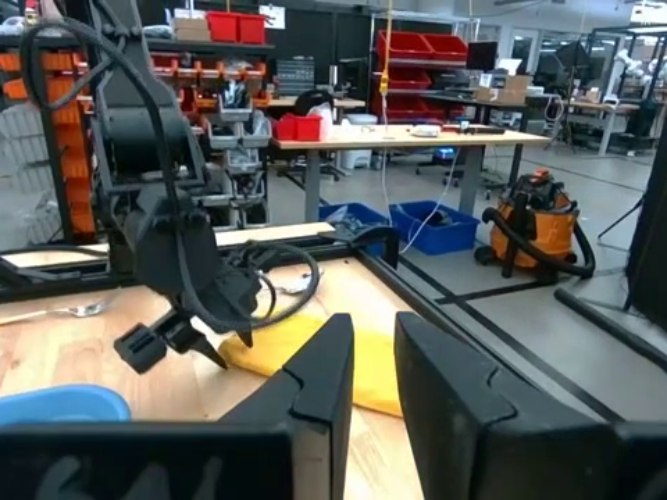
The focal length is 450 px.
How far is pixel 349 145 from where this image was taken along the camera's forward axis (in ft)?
7.735

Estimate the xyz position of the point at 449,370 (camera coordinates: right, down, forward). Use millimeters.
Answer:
(19, 20, 73)

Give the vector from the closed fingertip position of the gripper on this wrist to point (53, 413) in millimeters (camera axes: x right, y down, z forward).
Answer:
(-271, 133, 300)

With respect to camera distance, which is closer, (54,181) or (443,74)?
(54,181)

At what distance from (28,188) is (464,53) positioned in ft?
11.434

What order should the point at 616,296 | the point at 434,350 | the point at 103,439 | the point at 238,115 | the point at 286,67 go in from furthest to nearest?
1. the point at 286,67
2. the point at 616,296
3. the point at 238,115
4. the point at 434,350
5. the point at 103,439

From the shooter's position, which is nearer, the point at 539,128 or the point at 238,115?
the point at 238,115

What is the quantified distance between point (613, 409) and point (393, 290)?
149.7cm

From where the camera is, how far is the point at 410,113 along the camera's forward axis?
3.688 m

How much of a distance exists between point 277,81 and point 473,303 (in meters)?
2.637

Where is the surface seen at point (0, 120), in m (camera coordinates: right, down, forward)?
(-1.660, -0.648, 2.184)

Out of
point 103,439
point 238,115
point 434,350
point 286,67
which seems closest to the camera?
point 103,439

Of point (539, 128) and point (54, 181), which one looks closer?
point (54, 181)

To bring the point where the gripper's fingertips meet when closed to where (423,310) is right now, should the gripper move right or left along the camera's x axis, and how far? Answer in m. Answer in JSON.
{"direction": "right", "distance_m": 0.111}

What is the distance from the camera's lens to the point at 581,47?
4824 millimetres

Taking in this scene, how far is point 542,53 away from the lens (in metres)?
4.931

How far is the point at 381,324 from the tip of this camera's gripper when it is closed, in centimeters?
47.5

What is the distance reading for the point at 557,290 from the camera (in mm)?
2463

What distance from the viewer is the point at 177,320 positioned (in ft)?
1.373

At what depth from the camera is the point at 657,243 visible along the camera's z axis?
218.7 centimetres

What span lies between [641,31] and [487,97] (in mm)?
2620

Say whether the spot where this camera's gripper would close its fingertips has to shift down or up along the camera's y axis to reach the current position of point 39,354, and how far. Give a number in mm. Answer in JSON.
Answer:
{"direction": "down", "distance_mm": 97}

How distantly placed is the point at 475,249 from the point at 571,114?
10.859ft

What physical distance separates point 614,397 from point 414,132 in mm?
1770

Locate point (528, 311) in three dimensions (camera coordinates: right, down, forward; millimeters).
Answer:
(1001, 317, 2295)

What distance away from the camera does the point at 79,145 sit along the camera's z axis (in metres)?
2.326

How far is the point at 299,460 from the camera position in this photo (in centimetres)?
3.5
